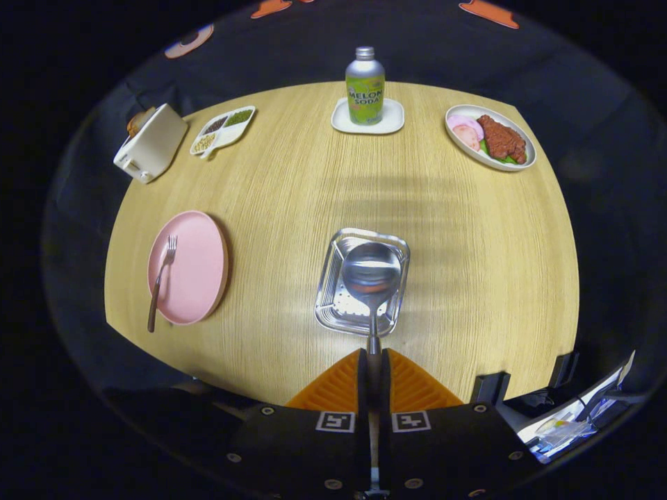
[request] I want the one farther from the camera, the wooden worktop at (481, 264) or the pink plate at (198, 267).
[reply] The pink plate, I'd say.
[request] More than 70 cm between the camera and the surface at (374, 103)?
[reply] no
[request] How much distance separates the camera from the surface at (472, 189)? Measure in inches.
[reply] Approximately 11.7 in.
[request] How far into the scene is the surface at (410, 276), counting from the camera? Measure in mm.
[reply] The surface at (410, 276) sits about 281 mm away.
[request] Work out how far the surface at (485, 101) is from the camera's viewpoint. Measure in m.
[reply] The camera is 0.353 m from the surface at (485, 101).
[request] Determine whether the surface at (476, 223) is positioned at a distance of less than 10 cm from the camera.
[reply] no
